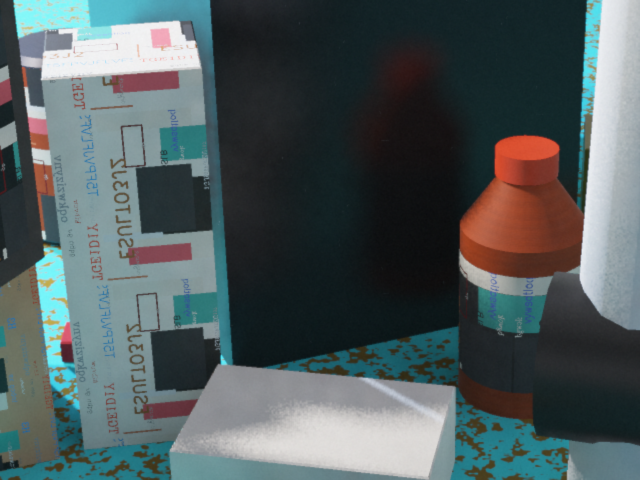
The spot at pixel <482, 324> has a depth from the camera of 74 cm.
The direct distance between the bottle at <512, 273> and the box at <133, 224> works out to 18 cm.
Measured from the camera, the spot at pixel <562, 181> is 82 cm away.
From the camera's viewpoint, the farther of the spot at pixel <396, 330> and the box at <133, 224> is the spot at pixel <396, 330>.
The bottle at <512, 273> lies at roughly 72 cm from the camera.
